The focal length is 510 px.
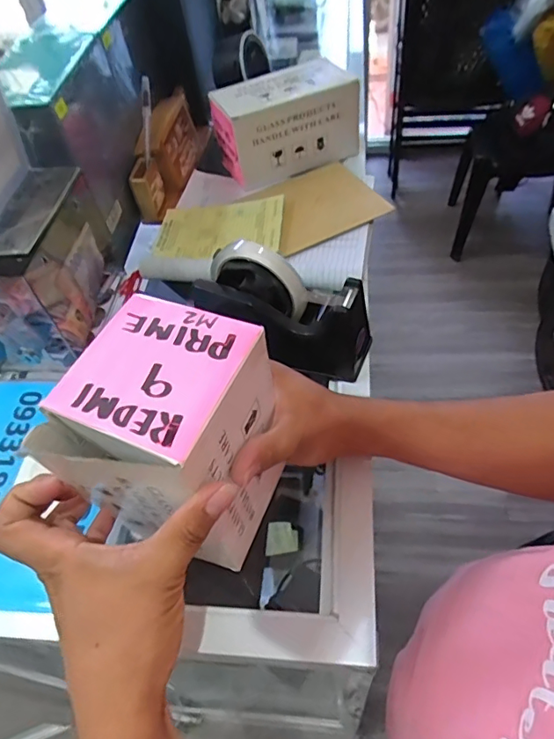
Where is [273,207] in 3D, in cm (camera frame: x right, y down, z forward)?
(-0.5, -19.2, 60.0)

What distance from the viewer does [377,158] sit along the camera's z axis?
2388mm

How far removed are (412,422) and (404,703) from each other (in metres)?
0.196

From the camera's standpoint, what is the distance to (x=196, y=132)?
717 millimetres

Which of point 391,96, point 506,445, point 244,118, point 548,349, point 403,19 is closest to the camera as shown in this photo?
point 506,445

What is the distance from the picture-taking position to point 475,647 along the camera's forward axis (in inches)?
11.65

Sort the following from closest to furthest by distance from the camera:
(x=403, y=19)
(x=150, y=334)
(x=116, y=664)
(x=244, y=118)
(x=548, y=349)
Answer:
1. (x=116, y=664)
2. (x=150, y=334)
3. (x=244, y=118)
4. (x=548, y=349)
5. (x=403, y=19)

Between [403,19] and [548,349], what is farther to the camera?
[403,19]

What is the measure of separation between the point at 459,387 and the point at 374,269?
61.2 cm

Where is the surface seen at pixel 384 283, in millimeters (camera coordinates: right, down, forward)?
(429, -342, 2022)

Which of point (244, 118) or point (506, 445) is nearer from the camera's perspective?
point (506, 445)

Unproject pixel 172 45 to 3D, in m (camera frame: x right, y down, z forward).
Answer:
(-0.138, -0.428, 0.670)

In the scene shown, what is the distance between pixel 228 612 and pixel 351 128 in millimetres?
587

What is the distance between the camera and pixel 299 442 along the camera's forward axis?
0.352 metres

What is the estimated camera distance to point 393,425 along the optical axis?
1.260 feet

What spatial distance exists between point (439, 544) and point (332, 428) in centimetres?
120.5

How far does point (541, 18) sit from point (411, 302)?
3.413 ft

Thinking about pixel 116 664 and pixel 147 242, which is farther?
pixel 147 242

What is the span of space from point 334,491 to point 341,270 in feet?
0.782

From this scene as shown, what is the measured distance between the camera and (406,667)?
38.3 centimetres

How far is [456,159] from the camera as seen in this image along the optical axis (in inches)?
90.32

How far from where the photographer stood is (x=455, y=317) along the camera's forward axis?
1.914 m

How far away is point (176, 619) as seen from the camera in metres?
0.267
